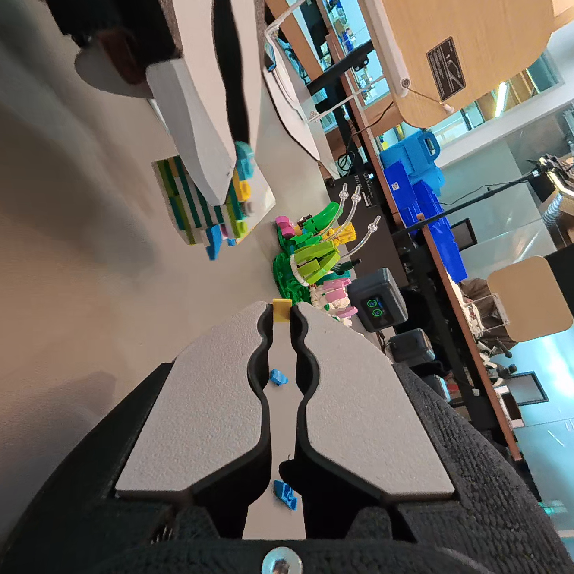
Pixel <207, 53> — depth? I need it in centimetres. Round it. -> Approximately 13 centimetres.
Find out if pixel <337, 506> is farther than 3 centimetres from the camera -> Yes.
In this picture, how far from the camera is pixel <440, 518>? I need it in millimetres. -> Approximately 56 millimetres.
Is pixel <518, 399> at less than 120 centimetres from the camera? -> No.
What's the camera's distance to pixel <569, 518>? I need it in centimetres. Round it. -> Approximately 297 centimetres.
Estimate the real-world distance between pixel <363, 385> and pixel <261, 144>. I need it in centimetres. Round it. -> Approximately 37 centimetres.
